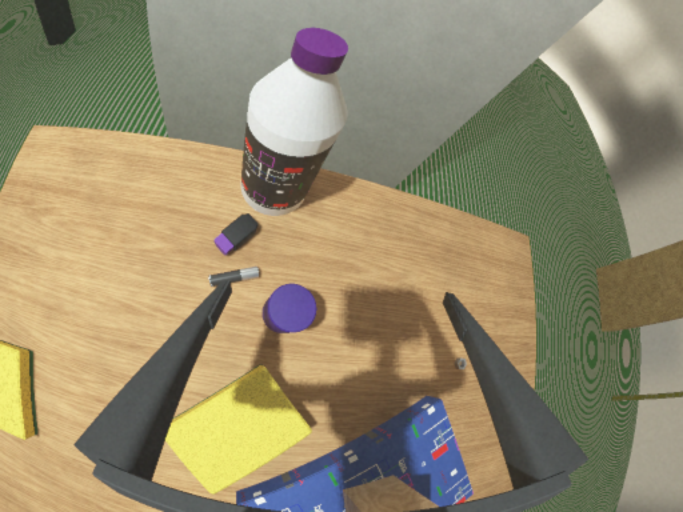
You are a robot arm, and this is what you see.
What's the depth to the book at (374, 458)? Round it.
approx. 22cm
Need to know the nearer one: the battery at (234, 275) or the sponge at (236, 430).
the sponge
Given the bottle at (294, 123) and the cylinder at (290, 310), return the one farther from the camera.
the cylinder
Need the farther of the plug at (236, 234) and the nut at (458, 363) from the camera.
the nut
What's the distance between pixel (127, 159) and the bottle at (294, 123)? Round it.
approx. 21cm
